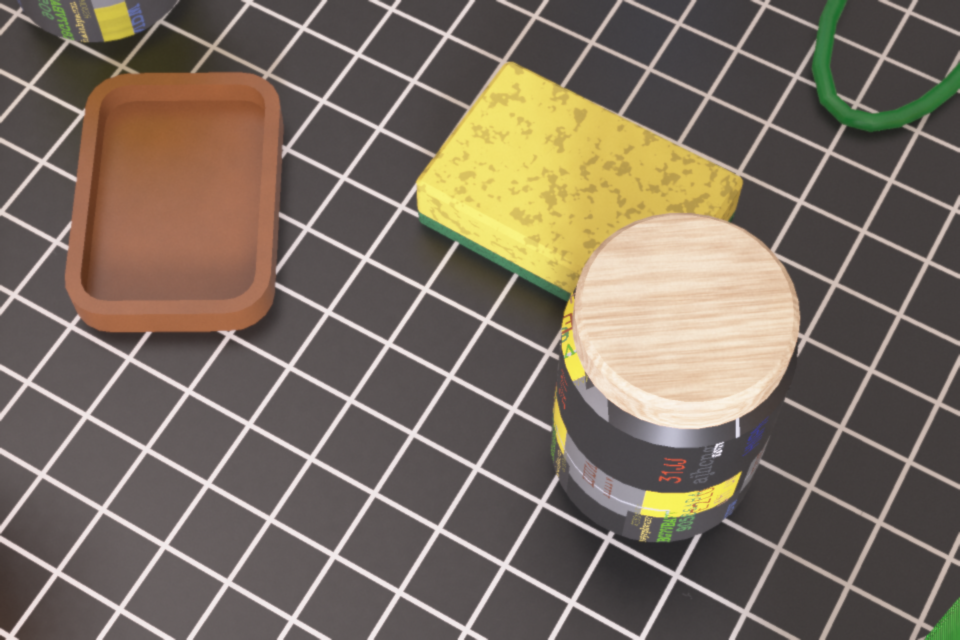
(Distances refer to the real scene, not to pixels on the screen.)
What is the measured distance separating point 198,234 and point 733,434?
21.7 cm

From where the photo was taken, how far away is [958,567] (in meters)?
0.522

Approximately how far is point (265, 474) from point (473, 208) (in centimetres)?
11.2

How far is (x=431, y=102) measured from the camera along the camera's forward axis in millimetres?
603

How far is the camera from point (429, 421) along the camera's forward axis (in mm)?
544

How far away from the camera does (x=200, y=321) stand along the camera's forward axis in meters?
0.553

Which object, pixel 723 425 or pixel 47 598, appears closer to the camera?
pixel 723 425

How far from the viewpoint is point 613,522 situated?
513mm

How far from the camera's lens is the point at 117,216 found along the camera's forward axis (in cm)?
57.7

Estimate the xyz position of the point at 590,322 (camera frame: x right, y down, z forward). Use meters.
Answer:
(0.030, 0.001, 0.446)

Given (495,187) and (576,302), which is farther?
(495,187)

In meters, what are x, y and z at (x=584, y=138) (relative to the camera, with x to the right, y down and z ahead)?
(0.036, -0.063, 0.565)

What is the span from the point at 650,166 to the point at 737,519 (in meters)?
0.123

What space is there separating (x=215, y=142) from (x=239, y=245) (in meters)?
0.044

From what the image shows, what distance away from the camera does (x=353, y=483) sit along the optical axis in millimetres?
534

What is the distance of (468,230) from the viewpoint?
56.3 centimetres

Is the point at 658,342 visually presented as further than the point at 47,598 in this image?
No

